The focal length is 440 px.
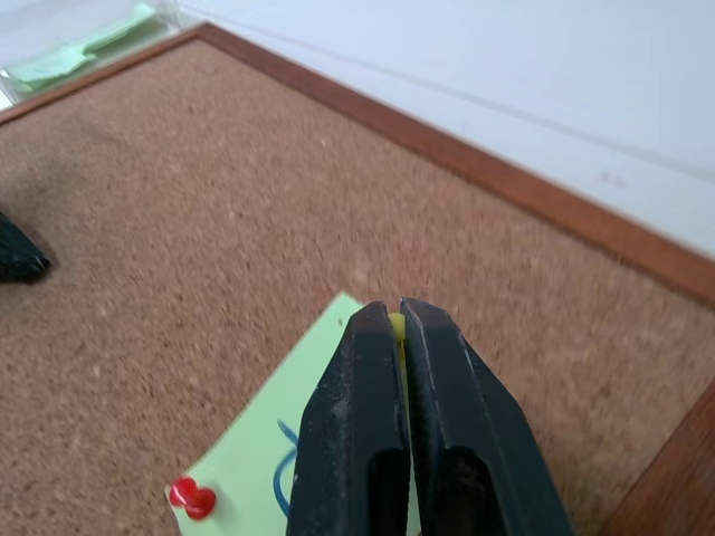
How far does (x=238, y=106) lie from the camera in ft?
0.801

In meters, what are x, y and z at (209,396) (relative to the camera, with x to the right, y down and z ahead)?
(-0.043, 0.038, 0.132)

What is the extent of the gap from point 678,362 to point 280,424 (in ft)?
0.365

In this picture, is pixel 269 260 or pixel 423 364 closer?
pixel 423 364

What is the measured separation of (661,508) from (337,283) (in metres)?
0.105

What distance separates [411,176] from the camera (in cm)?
18.4

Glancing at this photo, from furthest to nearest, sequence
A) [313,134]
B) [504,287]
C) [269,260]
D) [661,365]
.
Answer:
[313,134] > [269,260] > [504,287] > [661,365]

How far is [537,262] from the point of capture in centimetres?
14.7

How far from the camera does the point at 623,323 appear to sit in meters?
0.129

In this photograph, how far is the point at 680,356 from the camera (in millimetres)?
120

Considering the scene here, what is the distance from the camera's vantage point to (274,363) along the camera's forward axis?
0.137 m

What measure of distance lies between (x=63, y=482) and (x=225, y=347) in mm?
56

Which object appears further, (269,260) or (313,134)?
(313,134)

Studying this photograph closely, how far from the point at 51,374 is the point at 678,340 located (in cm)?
19.5

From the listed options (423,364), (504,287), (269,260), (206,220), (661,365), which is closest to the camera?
(423,364)

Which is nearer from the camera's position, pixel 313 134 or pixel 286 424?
pixel 286 424

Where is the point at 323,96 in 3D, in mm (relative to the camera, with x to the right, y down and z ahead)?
(-16, -94, 237)

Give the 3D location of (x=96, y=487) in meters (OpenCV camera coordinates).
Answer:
(-0.070, 0.060, 0.120)

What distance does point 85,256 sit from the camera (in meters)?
0.181

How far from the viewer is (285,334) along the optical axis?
143 millimetres

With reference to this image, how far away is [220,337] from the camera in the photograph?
14.6 centimetres

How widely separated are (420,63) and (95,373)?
252 millimetres

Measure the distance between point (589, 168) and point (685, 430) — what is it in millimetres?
128
